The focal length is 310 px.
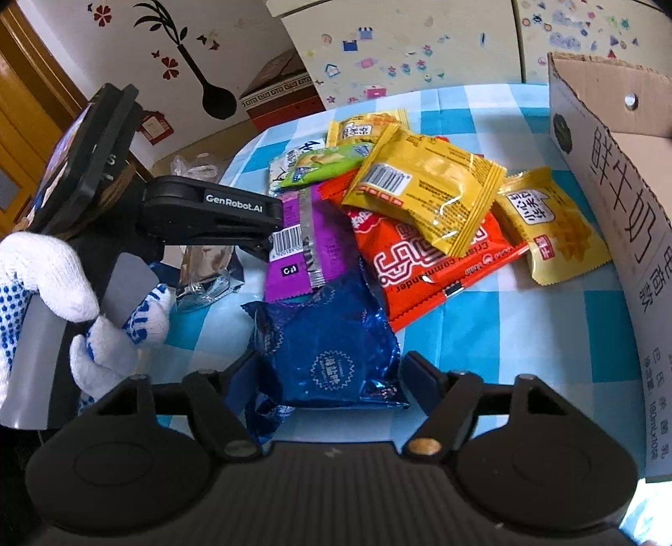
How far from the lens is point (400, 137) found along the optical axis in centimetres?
16.8

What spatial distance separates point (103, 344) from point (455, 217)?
0.180 meters

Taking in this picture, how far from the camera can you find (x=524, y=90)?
10.37 inches

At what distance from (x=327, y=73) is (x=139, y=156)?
3.658 ft

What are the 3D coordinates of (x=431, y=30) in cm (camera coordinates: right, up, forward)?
(11.0, 28.1, 25.3)

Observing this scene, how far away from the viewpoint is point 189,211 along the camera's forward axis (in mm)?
149

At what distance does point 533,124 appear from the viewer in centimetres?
22.9

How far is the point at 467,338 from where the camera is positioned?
0.523ft

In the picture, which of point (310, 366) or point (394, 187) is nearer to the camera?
point (310, 366)

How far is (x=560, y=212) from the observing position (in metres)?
0.161

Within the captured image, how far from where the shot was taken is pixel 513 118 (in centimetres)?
24.3

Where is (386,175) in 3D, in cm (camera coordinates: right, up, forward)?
(2.9, 5.7, 16.1)

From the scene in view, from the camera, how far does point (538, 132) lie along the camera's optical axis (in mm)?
222

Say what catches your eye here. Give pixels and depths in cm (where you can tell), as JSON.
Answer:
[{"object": "purple pack", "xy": [302, 243], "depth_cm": 21.4}, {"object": "cardboard milk box", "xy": [608, 177]}, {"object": "dark blue foil bag", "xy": [332, 349], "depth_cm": 12.9}, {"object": "red pack", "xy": [423, 256], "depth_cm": 16.1}]

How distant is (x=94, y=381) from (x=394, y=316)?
0.508ft

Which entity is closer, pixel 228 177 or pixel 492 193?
pixel 492 193

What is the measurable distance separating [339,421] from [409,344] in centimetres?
5.8

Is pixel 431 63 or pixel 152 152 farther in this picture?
pixel 152 152
